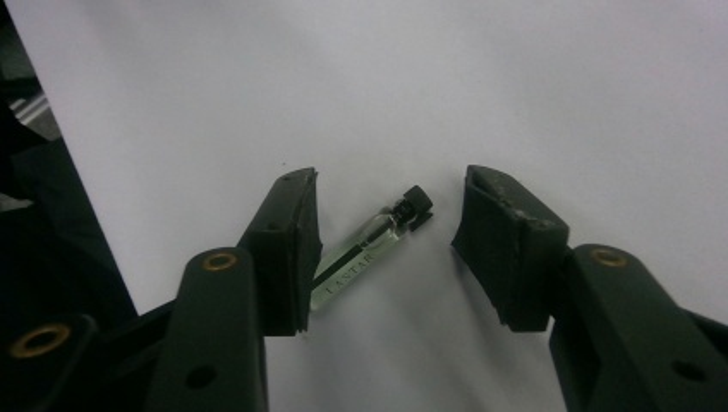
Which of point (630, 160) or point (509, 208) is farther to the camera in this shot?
point (630, 160)

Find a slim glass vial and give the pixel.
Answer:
[371,249]

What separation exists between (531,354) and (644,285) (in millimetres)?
45

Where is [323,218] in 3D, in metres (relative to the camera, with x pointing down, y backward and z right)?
(0.004, -0.117, -0.012)

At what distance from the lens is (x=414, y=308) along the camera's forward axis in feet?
0.35

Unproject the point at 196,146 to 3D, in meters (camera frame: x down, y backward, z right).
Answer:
(-0.021, -0.131, -0.059)

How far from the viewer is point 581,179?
4.12 inches

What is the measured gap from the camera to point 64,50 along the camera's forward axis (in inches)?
5.96

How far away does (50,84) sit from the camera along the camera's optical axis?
0.15 m

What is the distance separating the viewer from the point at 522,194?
8.2 cm

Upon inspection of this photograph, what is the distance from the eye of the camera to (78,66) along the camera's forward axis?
0.487 ft

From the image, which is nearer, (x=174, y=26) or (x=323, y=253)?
(x=323, y=253)

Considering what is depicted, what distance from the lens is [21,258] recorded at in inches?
7.17

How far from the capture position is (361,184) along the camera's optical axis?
0.12m

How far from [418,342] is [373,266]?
0.081ft

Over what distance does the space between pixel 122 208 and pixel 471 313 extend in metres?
0.12

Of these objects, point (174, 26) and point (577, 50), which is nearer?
point (577, 50)

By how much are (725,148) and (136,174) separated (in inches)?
7.14
